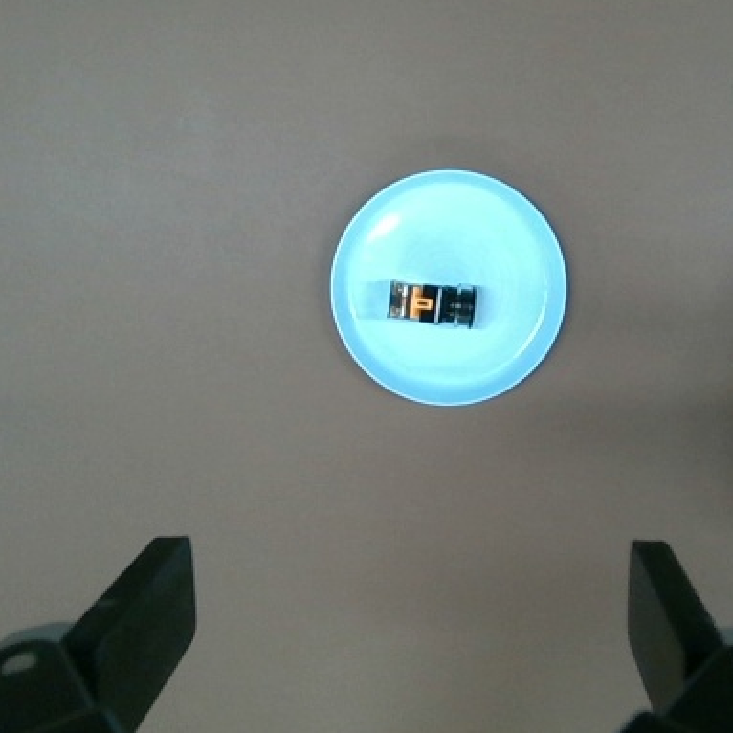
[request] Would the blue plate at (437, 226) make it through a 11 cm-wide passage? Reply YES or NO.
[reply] NO
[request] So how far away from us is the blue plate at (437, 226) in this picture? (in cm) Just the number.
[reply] 59.6
